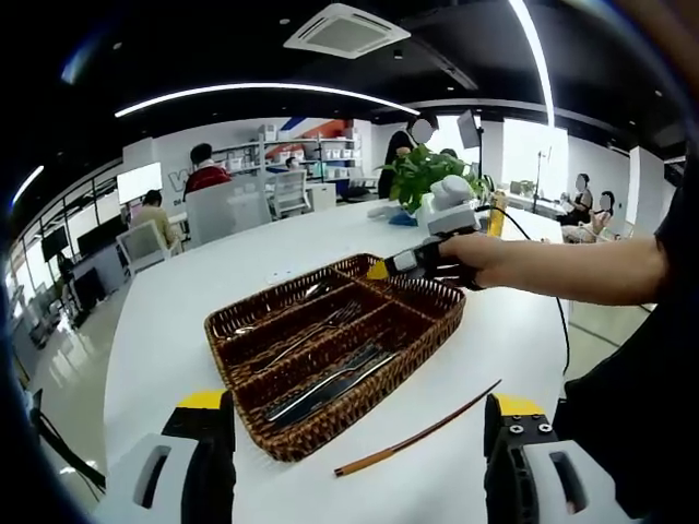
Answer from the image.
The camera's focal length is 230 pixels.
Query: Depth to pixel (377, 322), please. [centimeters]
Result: 33.3
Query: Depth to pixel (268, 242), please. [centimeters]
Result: 75.6
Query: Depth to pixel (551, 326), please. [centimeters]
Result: 31.3
